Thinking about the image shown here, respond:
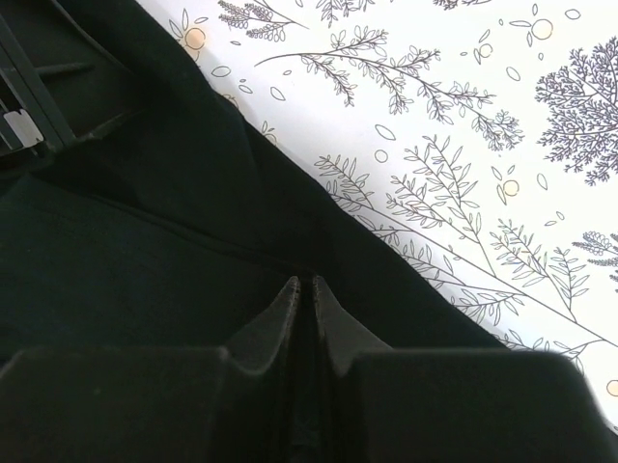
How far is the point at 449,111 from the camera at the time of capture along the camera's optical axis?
0.177 meters

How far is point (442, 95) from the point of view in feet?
0.579

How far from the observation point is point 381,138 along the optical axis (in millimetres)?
181

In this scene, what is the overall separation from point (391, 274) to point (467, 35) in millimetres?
116

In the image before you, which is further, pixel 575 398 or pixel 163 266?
pixel 163 266

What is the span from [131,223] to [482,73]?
180 millimetres

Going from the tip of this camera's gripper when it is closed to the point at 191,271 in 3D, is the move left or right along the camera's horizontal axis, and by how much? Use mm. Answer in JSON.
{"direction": "left", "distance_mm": 56}

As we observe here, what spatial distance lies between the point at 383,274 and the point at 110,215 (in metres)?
0.136

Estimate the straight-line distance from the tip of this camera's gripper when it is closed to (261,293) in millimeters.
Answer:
44

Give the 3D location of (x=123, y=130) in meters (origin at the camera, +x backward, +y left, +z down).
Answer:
(-0.184, 0.091, -0.051)

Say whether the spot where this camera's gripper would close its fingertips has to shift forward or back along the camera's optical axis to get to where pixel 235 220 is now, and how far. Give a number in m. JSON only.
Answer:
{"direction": "forward", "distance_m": 0.037}

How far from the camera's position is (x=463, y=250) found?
7.12 inches

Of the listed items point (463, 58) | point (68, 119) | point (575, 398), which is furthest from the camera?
point (463, 58)

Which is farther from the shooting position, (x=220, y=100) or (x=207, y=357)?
(x=220, y=100)

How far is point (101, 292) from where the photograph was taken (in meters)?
0.187

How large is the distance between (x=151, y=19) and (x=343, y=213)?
0.128 m

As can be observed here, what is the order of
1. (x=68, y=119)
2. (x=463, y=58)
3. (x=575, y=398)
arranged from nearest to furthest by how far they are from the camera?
1. (x=575, y=398)
2. (x=68, y=119)
3. (x=463, y=58)

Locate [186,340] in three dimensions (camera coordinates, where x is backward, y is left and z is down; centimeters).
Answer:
(-18.7, 6.1, 5.2)

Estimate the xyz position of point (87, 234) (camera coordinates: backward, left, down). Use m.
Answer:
(-0.185, 0.109, 0.000)

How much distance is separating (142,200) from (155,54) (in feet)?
0.224

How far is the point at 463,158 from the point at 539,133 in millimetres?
36

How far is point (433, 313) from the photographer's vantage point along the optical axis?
7.14 inches

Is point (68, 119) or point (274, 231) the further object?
point (274, 231)

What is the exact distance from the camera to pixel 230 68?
0.613ft

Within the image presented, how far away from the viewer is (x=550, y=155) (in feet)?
0.568

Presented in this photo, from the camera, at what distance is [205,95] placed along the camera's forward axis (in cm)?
17.7

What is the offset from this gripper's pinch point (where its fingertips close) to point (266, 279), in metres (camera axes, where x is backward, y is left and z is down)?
(-0.036, 0.020, 0.002)
